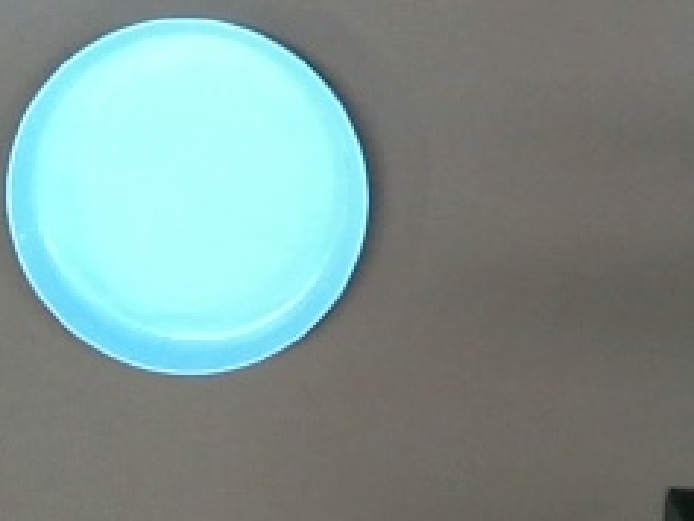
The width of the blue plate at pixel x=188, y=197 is 18.7 centimeters.
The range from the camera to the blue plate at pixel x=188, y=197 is 59.8 centimeters.
